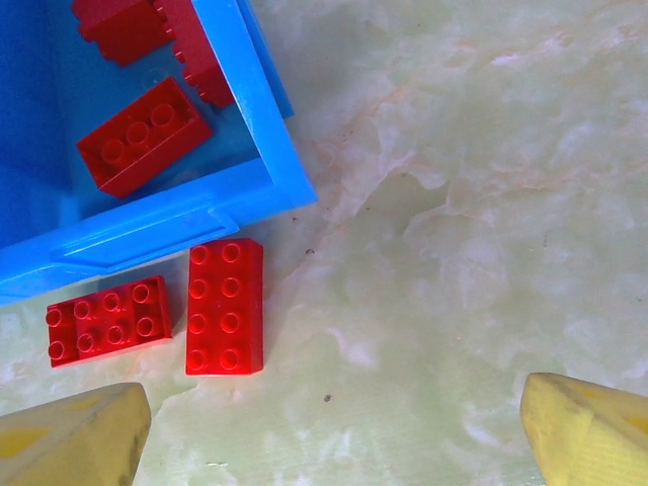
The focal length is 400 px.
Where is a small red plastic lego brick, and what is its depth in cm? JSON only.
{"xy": [226, 267], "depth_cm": 18.7}
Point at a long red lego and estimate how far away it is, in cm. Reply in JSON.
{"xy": [127, 27], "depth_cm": 21.8}
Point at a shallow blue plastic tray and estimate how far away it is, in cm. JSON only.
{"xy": [66, 232], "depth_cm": 16.5}
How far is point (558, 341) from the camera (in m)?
0.177
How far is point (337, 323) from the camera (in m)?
0.194
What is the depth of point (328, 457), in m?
0.183
